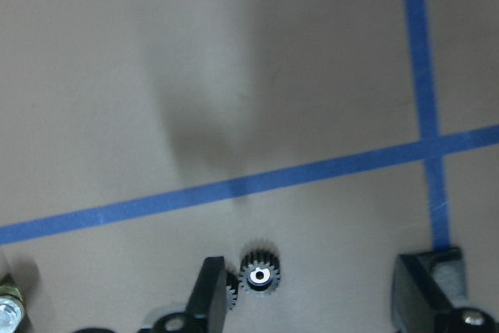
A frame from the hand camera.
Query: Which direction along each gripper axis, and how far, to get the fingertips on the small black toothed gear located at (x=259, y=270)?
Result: left: 0.022m, down: 0.022m and forward: 0.049m
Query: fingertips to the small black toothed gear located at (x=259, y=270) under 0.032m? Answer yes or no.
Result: no
